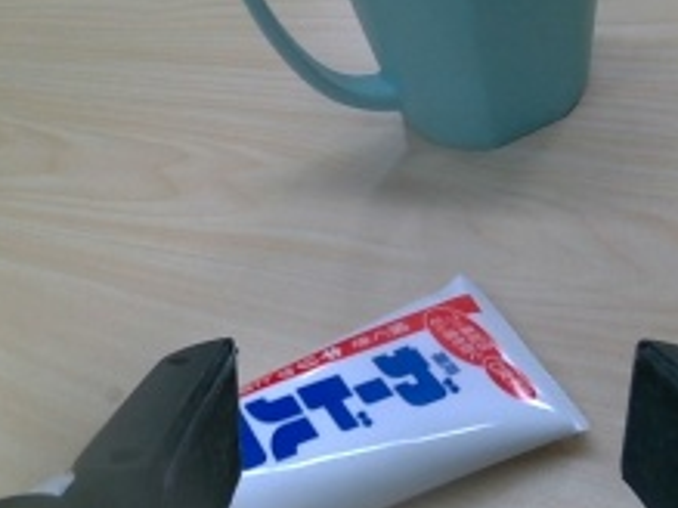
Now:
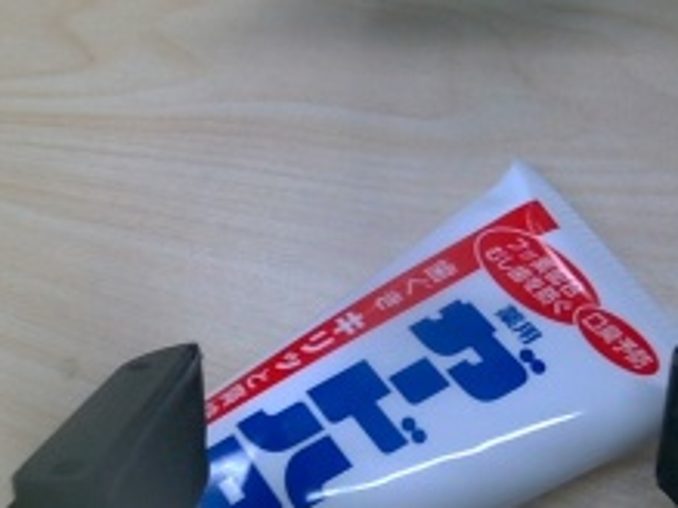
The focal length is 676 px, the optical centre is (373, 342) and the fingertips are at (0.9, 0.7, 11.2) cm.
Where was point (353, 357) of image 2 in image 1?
[330, 372]
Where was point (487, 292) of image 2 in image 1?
[427, 343]
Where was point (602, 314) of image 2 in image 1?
[501, 362]
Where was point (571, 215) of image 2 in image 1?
[491, 307]
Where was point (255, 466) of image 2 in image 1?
[252, 430]
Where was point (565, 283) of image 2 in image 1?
[479, 342]
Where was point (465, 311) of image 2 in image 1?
[411, 352]
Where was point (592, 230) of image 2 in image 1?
[505, 319]
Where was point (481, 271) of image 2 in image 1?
[425, 330]
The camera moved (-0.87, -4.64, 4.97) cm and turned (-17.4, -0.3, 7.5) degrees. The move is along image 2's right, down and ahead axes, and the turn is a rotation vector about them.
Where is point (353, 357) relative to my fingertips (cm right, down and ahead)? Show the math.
Match in image 1: (330, 372)
Lens distortion: small
With the camera's turn undone = (330, 372) rotated by (17.4, 0.3, -7.5) degrees = (323, 169)
Parallax in y = 169 - 357 = -188 px
Pixels from centre = 169 - 342 = -173 px
Depth = (focal length * move down - pixels from centre * move ahead) / parallax = (676 * (-4.64) - (-173) * 4.97) / (-188) = (-3136.64 - (-859.81)) / (-188) = -2276.83 / (-188) = 12.1 cm
Right of the camera = (x - centre x) * depth / focal length = (353 - 373) * 12.1 / 676 = -0.4 cm
Down from the camera = (y - centre y) * depth / focal length = (357 - 342) * 12.1 / 676 = 0.3 cm
From the fingertips = (right, down, depth) - fingertips = (-0.4, 0.3, 12.1) - (0.9, 0.7, 11.2) = (-1.3, -0.4, 0.9) cm
Between the fingers? maybe
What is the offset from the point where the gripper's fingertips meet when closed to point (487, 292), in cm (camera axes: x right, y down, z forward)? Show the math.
Match in image 1: (427, 343)
Lens distortion: small
With the camera's turn undone = (427, 343) rotated by (17.4, 0.3, -7.5) degrees = (419, 124)
Parallax in y = 124 - 292 = -168 px
Pixels from centre = 124 - 342 = -218 px
Depth = (focal length * move down - pixels from centre * move ahead) / parallax = (676 * (-4.64) - (-218) * 4.97) / (-168) = (-3136.64 - (-1083.46)) / (-168) = -2053.18 / (-168) = 12.2 cm
Right of the camera = (x - centre x) * depth / focal length = (487 - 373) * 12.2 / 676 = 2.1 cm
Down from the camera = (y - centre y) * depth / focal length = (292 - 342) * 12.2 / 676 = -0.9 cm
From the fingertips = (right, down, depth) - fingertips = (2.1, -0.9, 12.2) - (0.9, 0.7, 11.2) = (1.2, -1.6, 1.0) cm
Between the fingers? maybe
